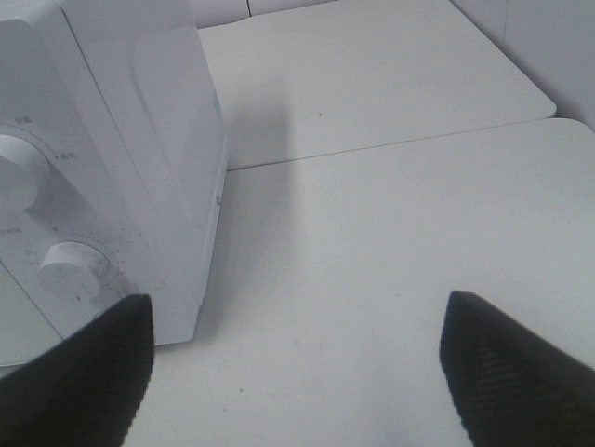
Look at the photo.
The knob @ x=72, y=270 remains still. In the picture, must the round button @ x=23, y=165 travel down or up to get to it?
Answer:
down
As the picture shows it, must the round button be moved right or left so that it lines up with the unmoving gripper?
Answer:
right
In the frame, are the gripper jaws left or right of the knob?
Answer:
right
